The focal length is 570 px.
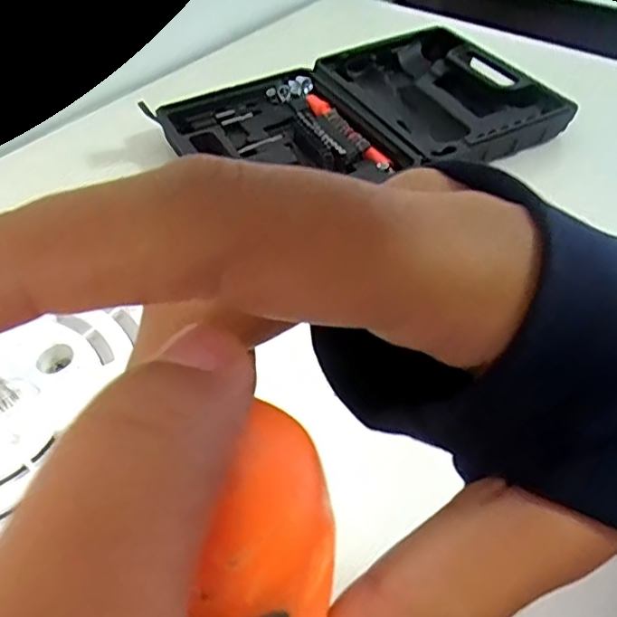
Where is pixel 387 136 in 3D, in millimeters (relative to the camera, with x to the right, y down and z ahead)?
(70, -153, 504)

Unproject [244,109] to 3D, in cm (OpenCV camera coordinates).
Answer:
(-6.5, -20.2, 57.5)

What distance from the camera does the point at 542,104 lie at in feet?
1.784

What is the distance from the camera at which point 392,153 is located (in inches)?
19.36

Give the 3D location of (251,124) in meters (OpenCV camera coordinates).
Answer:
(-0.055, -0.180, 0.554)

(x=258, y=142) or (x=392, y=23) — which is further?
(x=392, y=23)

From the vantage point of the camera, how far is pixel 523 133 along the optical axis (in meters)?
0.509

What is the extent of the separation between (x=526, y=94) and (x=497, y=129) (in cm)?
6.1

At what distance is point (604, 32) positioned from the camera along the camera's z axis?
706mm

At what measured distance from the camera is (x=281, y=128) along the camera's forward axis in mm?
547

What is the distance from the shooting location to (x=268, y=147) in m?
0.526

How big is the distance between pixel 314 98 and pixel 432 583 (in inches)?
21.78

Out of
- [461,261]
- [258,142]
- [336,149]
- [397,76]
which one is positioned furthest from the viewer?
[397,76]

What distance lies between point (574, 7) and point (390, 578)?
2.705ft

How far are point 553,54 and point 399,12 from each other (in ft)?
0.767

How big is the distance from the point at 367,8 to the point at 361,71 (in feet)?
0.869

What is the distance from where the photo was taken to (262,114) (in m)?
0.566

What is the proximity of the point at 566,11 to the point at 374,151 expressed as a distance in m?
0.427

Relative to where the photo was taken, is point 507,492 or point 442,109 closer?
point 507,492

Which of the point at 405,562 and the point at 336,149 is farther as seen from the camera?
the point at 336,149

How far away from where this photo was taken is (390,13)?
81.6cm

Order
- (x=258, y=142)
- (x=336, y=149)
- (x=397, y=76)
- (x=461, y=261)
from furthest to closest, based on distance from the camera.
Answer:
(x=397, y=76)
(x=258, y=142)
(x=336, y=149)
(x=461, y=261)

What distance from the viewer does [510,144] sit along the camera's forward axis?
0.516 meters
